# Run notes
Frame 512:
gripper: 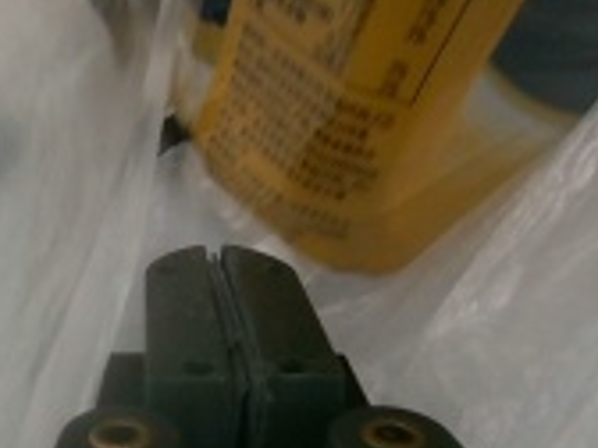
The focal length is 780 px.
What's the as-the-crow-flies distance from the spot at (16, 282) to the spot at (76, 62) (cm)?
I get 3.6 centimetres.
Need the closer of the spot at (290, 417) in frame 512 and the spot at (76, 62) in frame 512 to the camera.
It's the spot at (290, 417) in frame 512.
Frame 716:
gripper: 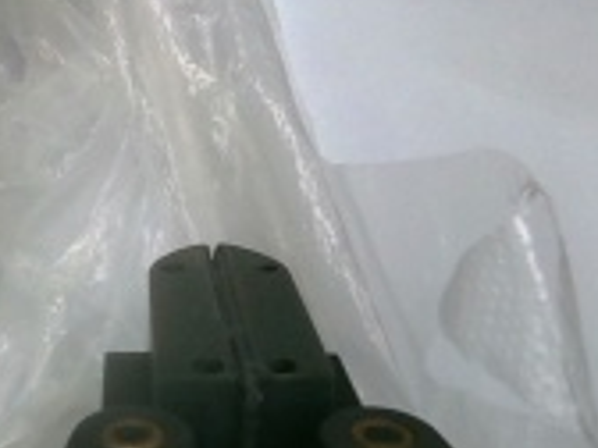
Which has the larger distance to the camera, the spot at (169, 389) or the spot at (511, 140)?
I think the spot at (511, 140).
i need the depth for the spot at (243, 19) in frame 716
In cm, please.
Close to 13.8 centimetres.
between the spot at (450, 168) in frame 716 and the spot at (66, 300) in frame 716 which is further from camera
I'd go with the spot at (450, 168) in frame 716.
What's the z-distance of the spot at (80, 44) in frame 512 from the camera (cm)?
It's roughly 11.8 centimetres from the lens.
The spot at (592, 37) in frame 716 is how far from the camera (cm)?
Somewhere near 16.7 centimetres.
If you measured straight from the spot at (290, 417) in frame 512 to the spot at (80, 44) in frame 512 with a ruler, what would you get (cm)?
I'd say 7.1 centimetres.
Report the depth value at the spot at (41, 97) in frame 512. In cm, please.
Depth: 11.5 centimetres.
